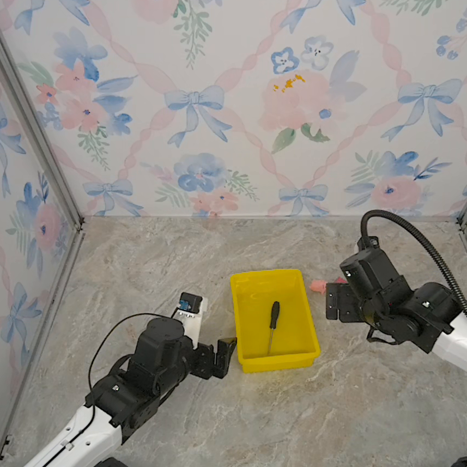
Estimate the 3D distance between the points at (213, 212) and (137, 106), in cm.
38.4
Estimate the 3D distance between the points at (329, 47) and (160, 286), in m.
0.70
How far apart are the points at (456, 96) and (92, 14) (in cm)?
82.8
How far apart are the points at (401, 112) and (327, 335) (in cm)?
57.3
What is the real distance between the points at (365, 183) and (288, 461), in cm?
76.1
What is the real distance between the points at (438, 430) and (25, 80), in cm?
118.5
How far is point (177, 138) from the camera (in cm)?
105.6
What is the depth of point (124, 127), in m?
1.03
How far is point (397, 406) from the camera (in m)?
0.88
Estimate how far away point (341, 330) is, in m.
1.00
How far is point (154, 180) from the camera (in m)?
1.16
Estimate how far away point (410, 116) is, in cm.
100.5
